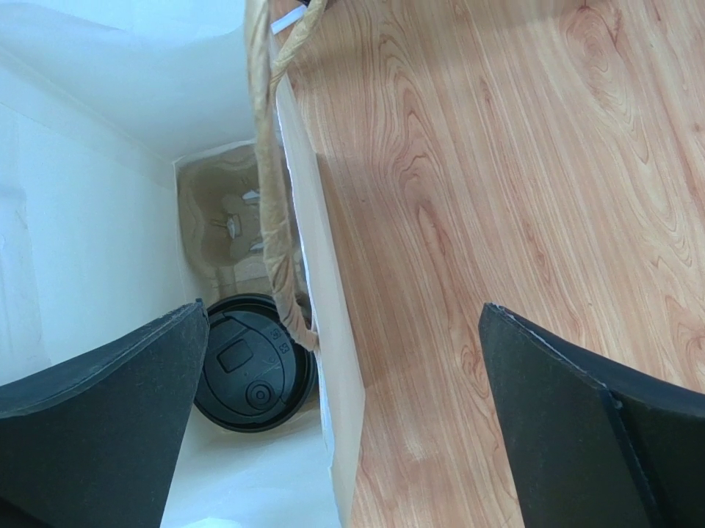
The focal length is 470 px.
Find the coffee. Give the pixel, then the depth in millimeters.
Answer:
(253,379), 294 millimeters

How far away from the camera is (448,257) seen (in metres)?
0.408

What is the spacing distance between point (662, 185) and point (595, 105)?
3.54 inches

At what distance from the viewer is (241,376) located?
295 millimetres

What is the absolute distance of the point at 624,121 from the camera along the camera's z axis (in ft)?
1.355

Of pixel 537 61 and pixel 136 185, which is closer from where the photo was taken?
pixel 136 185

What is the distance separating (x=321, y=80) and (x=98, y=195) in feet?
0.768

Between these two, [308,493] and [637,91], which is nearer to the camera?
[308,493]

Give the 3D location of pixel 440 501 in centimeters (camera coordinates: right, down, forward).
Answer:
(7.2, 19.7, 39.2)

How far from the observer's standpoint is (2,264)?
0.628ft

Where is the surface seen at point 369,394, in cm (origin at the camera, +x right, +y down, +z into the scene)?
(1.4, 11.0, 39.8)

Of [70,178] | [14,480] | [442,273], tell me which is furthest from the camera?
[442,273]

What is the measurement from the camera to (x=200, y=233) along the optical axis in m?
0.398

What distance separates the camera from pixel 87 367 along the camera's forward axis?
0.094m

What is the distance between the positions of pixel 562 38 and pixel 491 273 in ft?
0.724

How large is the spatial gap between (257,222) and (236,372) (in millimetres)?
159

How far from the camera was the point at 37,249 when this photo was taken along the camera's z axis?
8.37 inches

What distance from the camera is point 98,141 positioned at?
0.265 metres
